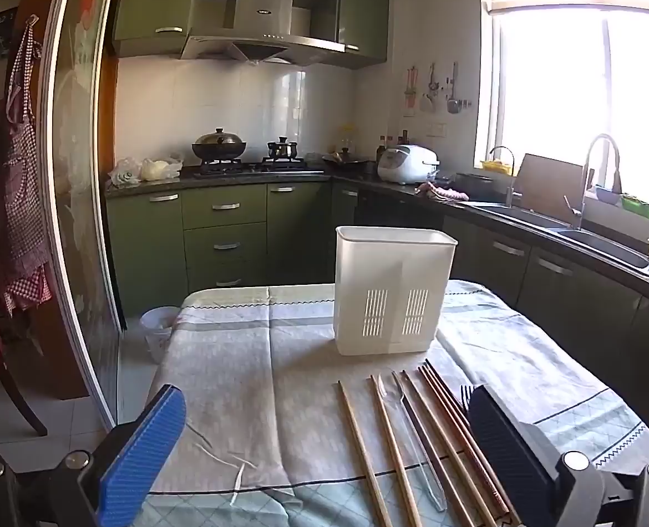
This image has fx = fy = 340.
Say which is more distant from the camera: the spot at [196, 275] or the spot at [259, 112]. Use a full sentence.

Of the pair the spot at [196, 275] and the spot at [259, 112], the one farther out is the spot at [259, 112].

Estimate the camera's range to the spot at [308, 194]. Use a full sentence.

In camera coordinates, the spot at [308, 194] has a depth of 1.9 meters.

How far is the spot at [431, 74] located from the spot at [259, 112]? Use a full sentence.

The spot at [431, 74] and the spot at [259, 112] sit about 1.2 meters from each other.

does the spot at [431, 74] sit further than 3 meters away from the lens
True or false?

False

